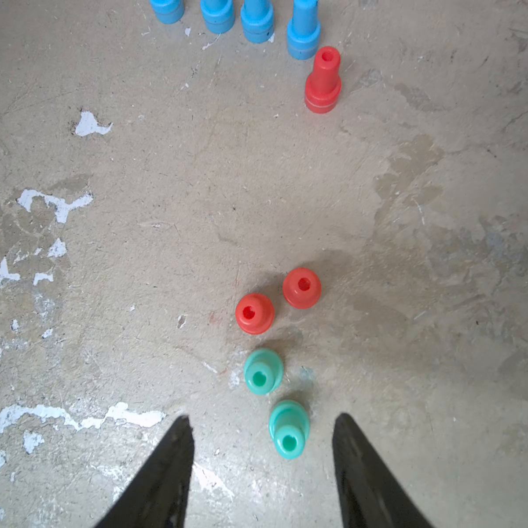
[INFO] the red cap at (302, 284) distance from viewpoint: 18.2 cm
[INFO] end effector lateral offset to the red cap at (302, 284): 2.4 cm to the right
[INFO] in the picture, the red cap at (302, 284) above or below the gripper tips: above
